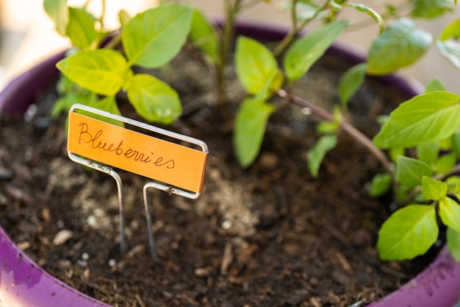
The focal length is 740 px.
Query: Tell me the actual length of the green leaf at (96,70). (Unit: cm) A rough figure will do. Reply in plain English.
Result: close to 5cm
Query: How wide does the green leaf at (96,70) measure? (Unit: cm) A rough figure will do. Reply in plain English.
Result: Roughly 3cm.
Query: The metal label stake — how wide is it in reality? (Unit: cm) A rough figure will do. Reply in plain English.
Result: Approximately 9cm.
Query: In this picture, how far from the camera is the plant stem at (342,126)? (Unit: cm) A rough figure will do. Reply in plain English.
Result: Around 55cm.
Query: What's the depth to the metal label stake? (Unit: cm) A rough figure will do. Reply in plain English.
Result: The camera is 45cm from the metal label stake.
